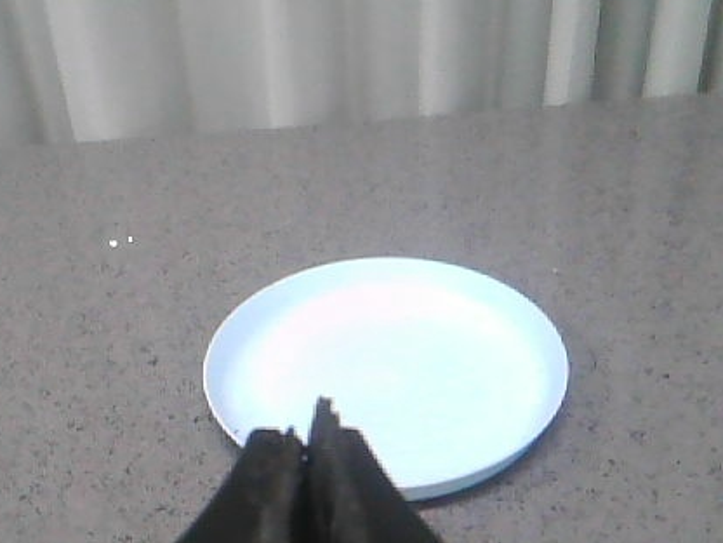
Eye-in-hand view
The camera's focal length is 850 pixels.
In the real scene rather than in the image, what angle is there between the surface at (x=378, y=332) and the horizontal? Roughly 2 degrees.
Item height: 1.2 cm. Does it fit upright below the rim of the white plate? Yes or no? Yes.
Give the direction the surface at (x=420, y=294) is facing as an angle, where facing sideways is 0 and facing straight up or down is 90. Roughly 60 degrees.
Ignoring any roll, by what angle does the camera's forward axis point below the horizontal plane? Roughly 33 degrees.
